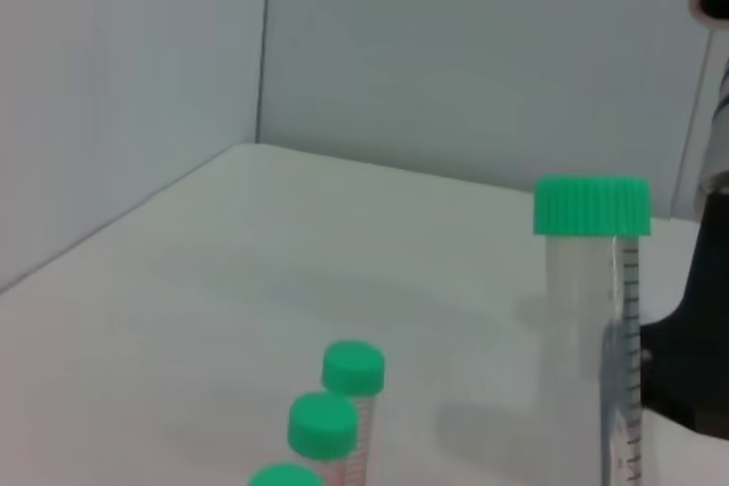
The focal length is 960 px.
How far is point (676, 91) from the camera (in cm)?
80.0
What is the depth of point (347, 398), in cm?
31.4
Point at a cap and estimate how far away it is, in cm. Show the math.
Position in the image: (323, 418)
Edges: (288, 427), (356, 427)
Size in pixels = 356 − 288 = 68 px
Actual size ≈ 2.0 cm
Depth = focal length × actual size ÷ size in pixels = 960 × 2.0 ÷ 68 = 28.2 cm
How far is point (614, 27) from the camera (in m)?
0.798
